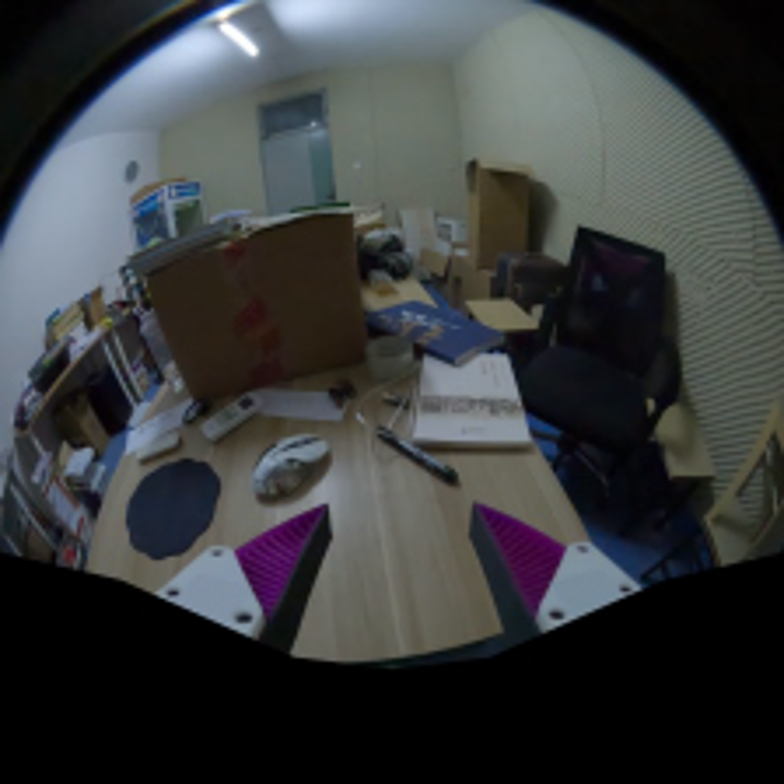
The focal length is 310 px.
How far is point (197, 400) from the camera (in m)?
0.57
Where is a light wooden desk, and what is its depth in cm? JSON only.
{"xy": [386, 526], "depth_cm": 34.3}
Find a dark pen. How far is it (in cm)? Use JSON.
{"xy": [414, 453], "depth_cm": 41.8}
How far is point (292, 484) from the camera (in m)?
0.39
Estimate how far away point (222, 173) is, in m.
2.64
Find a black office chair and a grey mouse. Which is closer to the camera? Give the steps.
Black office chair: pixel (603, 334), depth ≈ 105.0 cm
Grey mouse: pixel (292, 463), depth ≈ 39.4 cm
Depths: 39.4 < 105.0
Closer to the camera: grey mouse
